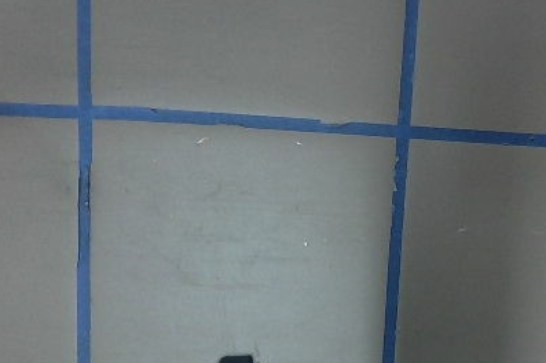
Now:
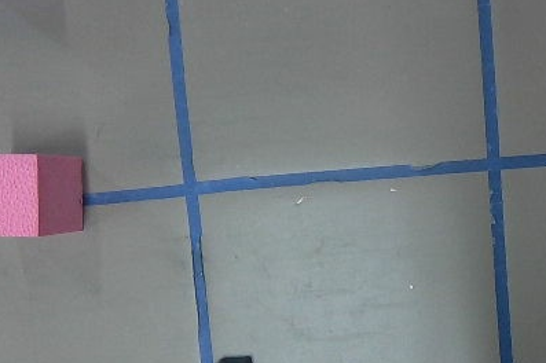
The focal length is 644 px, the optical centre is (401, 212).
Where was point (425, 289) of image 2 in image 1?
[319, 247]
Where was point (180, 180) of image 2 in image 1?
[75, 101]
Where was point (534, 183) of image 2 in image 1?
[440, 156]
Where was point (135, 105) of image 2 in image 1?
[33, 14]
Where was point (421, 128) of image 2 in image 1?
[335, 85]
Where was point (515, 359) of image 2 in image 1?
[398, 326]
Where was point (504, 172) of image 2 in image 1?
[411, 141]
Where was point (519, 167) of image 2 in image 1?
[427, 138]
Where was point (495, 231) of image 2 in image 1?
[396, 199]
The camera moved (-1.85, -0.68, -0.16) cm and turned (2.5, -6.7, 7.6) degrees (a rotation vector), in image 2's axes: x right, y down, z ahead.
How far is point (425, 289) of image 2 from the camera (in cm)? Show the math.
Match in image 1: (319, 247)
Lens distortion: small
With the camera's turn undone = (319, 247) rotated by (-2.5, 6.7, -7.6) degrees = (402, 280)
Shift in x = 402 - 425 = -23 px
Pixels from centre = 402 - 401 = 1 px
Depth = (focal length * move right - pixels from centre * move ahead) / shift = (644 * (-1.85) - 1 * (-0.16)) / (-23) = (-1191.4 - (-0.16)) / (-23) = -1191.24 / (-23) = 51.8 cm
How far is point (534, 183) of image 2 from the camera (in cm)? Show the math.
Match in image 1: (440, 156)
Lens distortion: small
With the camera's turn undone = (440, 156) rotated by (-2.5, 6.7, -7.6) degrees = (510, 174)
Shift in x = 510 - 534 = -24 px
Pixels from centre = 510 - 401 = 109 px
Depth = (focal length * move right - pixels from centre * move ahead) / shift = (644 * (-1.85) - 109 * (-0.16)) / (-24) = (-1191.4 - (-17.44)) / (-24) = -1173.96 / (-24) = 48.9 cm
